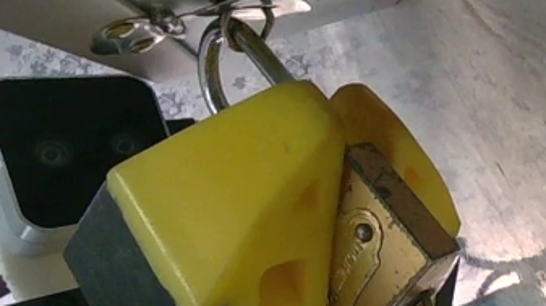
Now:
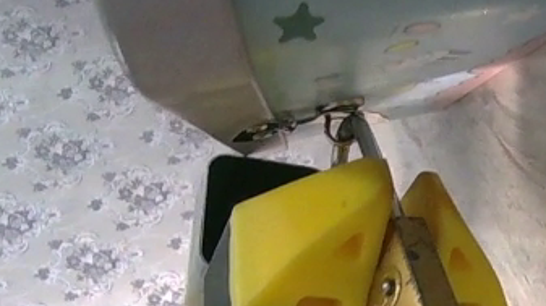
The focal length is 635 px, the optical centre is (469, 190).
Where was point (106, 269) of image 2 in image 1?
hidden
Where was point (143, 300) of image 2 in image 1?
hidden
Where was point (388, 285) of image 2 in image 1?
moved
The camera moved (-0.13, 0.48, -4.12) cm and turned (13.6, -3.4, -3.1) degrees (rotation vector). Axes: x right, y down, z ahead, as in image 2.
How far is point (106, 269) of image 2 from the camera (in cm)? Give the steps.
Match in image 1: hidden, so can't triangulate
Depth by eye ≈ 63.9 cm
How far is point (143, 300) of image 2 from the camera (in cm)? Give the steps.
Match in image 1: hidden, so can't triangulate
Depth by eye ≈ 64.9 cm
